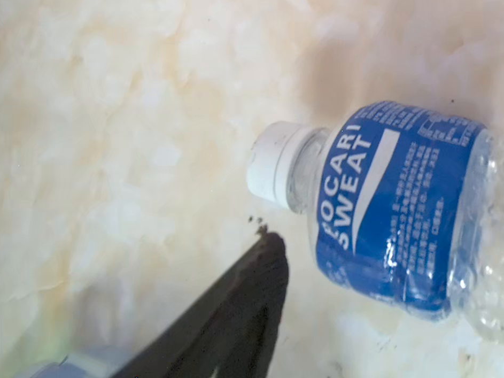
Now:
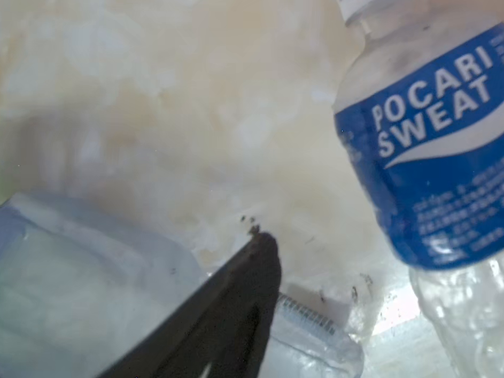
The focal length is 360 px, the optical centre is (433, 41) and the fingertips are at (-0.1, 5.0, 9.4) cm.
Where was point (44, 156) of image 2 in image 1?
[96, 318]
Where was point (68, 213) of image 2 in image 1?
[113, 360]
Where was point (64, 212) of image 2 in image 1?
[111, 360]
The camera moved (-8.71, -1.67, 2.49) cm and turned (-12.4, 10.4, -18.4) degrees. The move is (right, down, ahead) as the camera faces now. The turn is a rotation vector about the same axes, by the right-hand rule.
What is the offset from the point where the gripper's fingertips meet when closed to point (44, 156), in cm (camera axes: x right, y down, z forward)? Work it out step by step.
In image 1: (96, 318)
Lens distortion: small
With the camera's turn undone = (96, 318) rotated by (12.4, -10.4, 18.4) degrees = (-73, 121)
Parallax in x = -73 - 44 = -117 px
Pixels from centre = -73 - 433 = -506 px
Depth = (focal length * move right - pixels from centre * move ahead) / parallax = (360 * (-8.71) - (-506) * 2.49) / (-117) = (-3135.6 - (-1259.94)) / (-117) = -1875.66 / (-117) = 16.0 cm
Right of the camera ~ -17.4 cm
Down from the camera ~ 4.9 cm
Offset = (right, down, depth) - fingertips = (-17.4, 4.9, 16.0) - (-0.1, 5.0, 9.4) = (-17.3, -0.1, 6.6) cm
If I closed now, would that point be between the fingertips? no
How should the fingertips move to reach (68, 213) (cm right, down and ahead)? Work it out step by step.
In image 1: (113, 360)
Lens distortion: small
With the camera's turn undone = (113, 360) rotated by (12.4, -10.4, 18.4) degrees = (-54, 165)
Parallax in x = -54 - 68 = -122 px
Pixels from centre = -54 - 433 = -487 px
Depth = (focal length * move right - pixels from centre * move ahead) / parallax = (360 * (-8.71) - (-487) * 2.49) / (-122) = (-3135.6 - (-1212.63)) / (-122) = -1922.97 / (-122) = 15.8 cm
Right of the camera ~ -16.1 cm
Down from the camera ~ 7.1 cm
Offset = (right, down, depth) - fingertips = (-16.1, 7.1, 15.8) - (-0.1, 5.0, 9.4) = (-16.0, 2.1, 6.4) cm
If I closed now, would that point be between the fingertips? no
